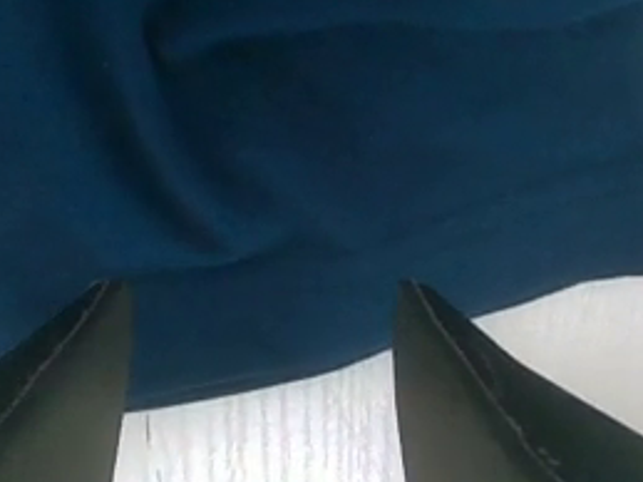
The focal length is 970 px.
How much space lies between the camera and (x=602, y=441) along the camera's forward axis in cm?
9.0

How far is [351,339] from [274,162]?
43 mm

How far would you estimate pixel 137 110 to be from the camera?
191 mm

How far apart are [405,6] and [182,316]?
80 millimetres

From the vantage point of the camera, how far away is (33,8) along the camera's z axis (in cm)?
18.4

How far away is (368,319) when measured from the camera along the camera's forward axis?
0.694 feet

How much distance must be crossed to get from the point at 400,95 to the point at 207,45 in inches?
1.56

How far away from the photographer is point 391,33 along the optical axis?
0.618 ft

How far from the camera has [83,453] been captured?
0.370 ft

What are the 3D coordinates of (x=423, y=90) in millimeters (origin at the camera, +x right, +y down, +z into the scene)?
(20, -30, 193)

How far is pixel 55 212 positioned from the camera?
200mm

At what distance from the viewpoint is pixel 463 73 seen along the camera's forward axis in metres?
0.19

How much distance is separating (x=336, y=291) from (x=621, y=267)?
0.06 meters

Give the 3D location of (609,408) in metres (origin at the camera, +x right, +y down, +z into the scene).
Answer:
(0.066, 0.039, 0.230)

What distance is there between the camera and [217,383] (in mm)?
215

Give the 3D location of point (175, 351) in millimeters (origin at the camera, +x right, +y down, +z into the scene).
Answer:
(-32, 24, 211)

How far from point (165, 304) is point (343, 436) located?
55 millimetres
